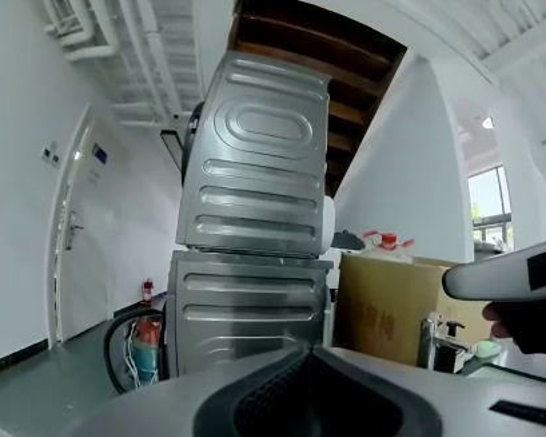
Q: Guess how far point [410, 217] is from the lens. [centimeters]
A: ~117.8 centimeters
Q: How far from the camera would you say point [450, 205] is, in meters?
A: ~0.877 meters
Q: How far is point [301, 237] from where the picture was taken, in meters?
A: ~0.658 meters
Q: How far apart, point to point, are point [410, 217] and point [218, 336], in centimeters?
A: ~132.6 centimeters
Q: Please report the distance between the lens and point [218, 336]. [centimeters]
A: ~55.0 centimeters
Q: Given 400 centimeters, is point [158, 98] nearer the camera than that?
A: yes
